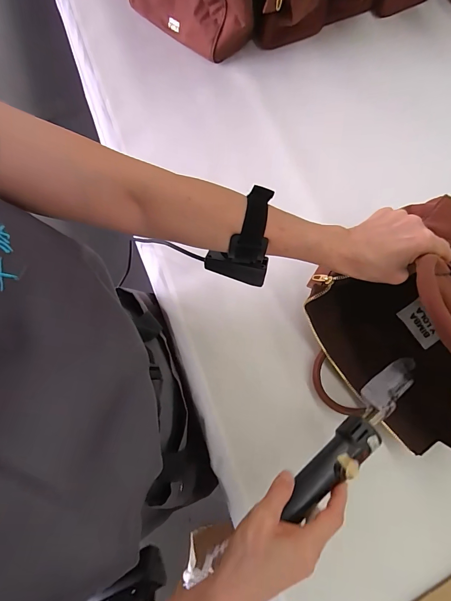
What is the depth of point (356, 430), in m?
0.331
